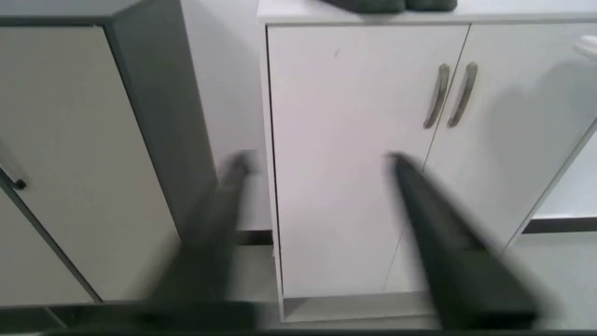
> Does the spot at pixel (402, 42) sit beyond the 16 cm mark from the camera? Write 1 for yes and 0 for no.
1
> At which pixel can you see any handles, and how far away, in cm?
(439, 95), 31.0 cm
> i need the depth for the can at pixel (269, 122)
Can not found.
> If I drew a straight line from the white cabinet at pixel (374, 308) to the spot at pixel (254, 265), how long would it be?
Around 27.9 cm.
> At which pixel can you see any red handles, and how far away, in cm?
No red handles in view.
